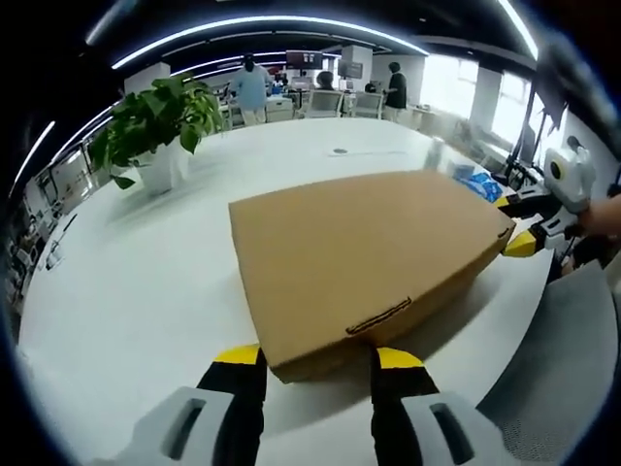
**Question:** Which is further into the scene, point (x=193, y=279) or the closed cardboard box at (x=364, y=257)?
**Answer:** point (x=193, y=279)

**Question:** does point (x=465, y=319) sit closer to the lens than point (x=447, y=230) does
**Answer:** nope

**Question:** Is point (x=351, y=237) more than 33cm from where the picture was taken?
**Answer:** nope

